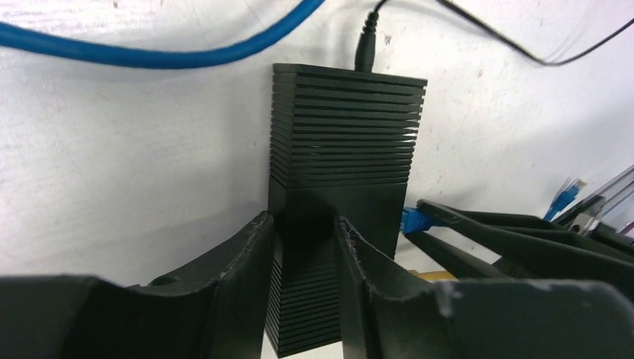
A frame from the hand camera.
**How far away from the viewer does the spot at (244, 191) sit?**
It's 154 millimetres away.

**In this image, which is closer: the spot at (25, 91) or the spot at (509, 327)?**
The spot at (509, 327) is in front.

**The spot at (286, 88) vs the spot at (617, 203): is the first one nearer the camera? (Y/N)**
Y

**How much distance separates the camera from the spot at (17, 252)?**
113 millimetres from the camera.

